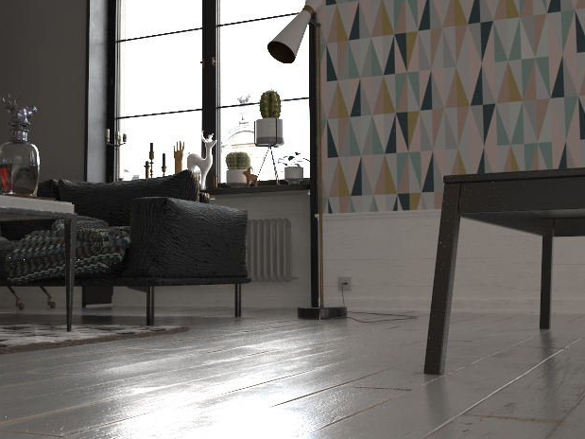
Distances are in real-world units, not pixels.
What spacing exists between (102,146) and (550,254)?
3.80 meters

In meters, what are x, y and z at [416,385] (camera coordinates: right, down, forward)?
(0.25, 0.34, 1.72)

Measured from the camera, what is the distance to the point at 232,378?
1.84 metres

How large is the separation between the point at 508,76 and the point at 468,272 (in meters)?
1.15

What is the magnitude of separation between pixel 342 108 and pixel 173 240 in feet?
5.94

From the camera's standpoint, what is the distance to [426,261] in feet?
16.2

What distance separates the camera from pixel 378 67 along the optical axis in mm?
5127

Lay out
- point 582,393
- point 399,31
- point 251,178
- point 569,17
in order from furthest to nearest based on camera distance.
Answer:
point 251,178
point 399,31
point 569,17
point 582,393

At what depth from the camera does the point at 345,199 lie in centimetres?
517

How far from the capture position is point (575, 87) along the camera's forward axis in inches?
182

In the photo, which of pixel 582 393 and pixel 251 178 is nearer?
pixel 582 393

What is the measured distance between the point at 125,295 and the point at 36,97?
165 centimetres

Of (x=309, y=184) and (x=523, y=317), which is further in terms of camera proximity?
(x=309, y=184)

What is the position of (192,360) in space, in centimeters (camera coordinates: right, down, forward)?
(-27, 38, 224)

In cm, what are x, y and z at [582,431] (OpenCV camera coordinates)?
(41, 30, 121)

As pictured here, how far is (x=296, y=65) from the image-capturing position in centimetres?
3992

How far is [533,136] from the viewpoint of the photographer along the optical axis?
185 inches

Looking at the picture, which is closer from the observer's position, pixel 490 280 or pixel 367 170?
pixel 490 280

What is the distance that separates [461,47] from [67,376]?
361cm

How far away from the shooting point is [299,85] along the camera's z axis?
3980 centimetres

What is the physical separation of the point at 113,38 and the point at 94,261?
2.95 meters

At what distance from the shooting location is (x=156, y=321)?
4.15m

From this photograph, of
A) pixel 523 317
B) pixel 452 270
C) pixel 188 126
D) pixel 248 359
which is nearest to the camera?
pixel 452 270
